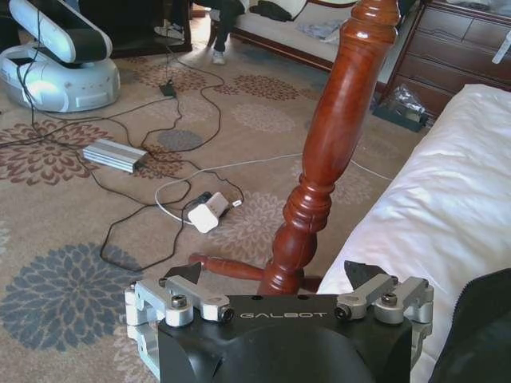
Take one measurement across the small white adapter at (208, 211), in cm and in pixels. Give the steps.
Real size ≈ 9.7 cm
Opposite edges: (203, 203), (218, 224)
Apparent size = √((218 - 203)² + (224 - 203)²) = 26 px
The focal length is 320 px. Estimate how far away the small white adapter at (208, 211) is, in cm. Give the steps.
Distance from the camera = focal length × real size / apparent size = 320 × 9.7 / 26 = 119.4 cm
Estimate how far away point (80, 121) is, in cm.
170.9
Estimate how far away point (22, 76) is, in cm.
159.4
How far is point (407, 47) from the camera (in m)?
2.645
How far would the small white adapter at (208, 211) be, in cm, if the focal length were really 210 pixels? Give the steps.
Distance from the camera = focal length × real size / apparent size = 210 × 9.7 / 26 = 78.3 cm
